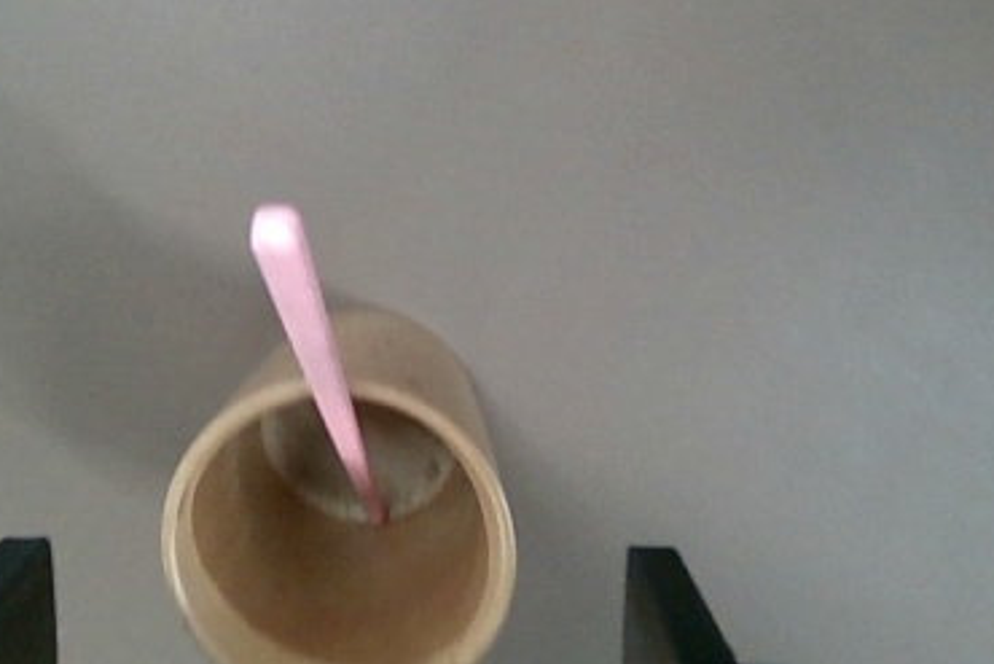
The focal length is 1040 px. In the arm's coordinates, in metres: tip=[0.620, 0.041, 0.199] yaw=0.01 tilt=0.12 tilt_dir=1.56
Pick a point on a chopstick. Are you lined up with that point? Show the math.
Chopstick: pixel (312, 350)
Where the gripper would land: (368, 447)
Gap right in the image ≈ -0.008 m
Gap up in the image ≈ 0.032 m
Image right, in the arm's axes = (cos(yaw), sin(yaw)) = (cos(0.01), sin(0.01)) = (1.000, 0.010)
Image up, in the arm's axes = (-sin(yaw), cos(yaw)) = (-0.010, 1.000)
Move = gap right × image right + gap up × image up = -0.008 × (1.000, 0.010) + 0.032 × (-0.010, 1.000) = (-0.008, 0.032) m
New position = tip + move = (0.620, 0.041) + (-0.008, 0.032) = (0.612, 0.073) m
Length of the move = √((-0.008)² + 0.032²) = 0.033 m
Lined up (within 0.02 m)? 0.033 ≥ 0.02, so no
